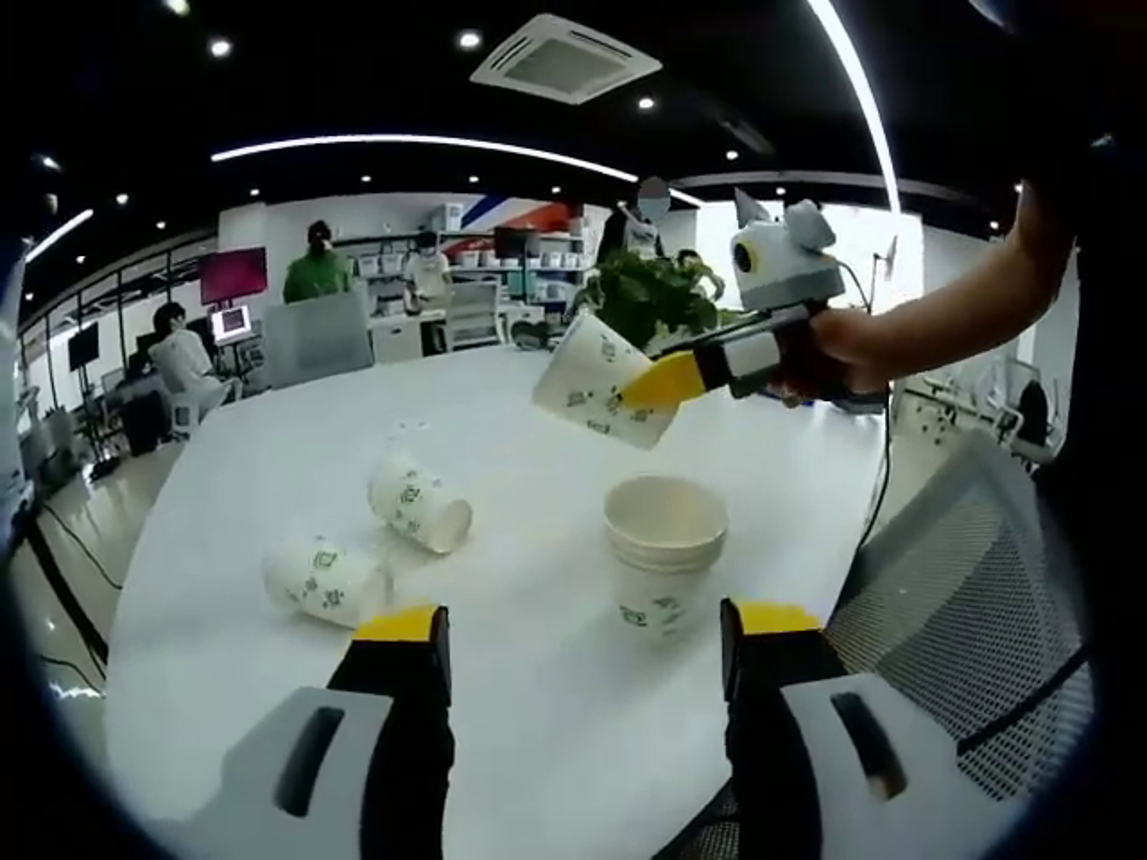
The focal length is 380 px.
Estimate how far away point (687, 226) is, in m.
5.460
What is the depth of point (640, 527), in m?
0.229
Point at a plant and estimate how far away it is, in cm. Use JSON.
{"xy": [635, 294], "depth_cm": 77.4}
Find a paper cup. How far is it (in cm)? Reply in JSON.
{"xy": [595, 362], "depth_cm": 22.4}
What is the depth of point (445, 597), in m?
0.259
